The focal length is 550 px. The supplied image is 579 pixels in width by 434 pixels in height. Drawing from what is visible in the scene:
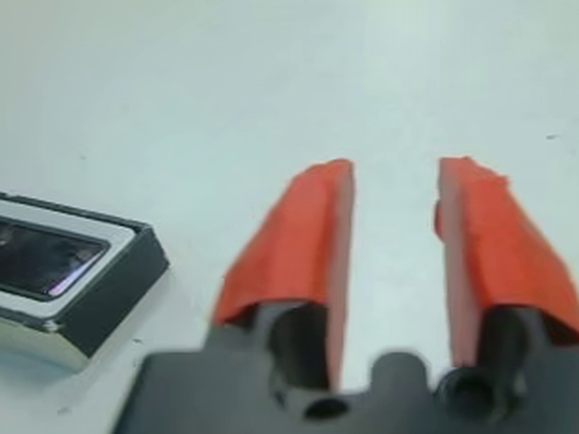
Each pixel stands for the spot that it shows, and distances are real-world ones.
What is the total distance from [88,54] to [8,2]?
17.5 centimetres

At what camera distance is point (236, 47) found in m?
0.379

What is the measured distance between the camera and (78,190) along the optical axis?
271 millimetres

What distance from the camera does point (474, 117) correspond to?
26.2 centimetres

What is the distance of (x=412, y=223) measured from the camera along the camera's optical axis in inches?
8.22

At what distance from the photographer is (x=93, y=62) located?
39.4 centimetres

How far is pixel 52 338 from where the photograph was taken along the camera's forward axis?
0.182 metres

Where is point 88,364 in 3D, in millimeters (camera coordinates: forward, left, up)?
(189, 62, -47)

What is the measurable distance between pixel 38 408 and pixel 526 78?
26.3 cm

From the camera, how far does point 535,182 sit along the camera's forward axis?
214mm

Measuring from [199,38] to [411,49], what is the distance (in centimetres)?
15.0

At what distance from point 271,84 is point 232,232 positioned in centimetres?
13.1

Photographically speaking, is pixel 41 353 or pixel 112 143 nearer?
pixel 41 353

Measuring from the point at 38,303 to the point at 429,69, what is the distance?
0.228 m

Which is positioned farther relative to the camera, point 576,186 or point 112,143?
point 112,143

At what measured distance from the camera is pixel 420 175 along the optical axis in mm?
232

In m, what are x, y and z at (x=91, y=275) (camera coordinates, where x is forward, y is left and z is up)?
(0.192, 0.062, -0.019)

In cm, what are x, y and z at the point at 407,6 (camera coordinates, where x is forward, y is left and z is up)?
(39.4, -8.5, 15.3)

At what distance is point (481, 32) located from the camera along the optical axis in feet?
1.125
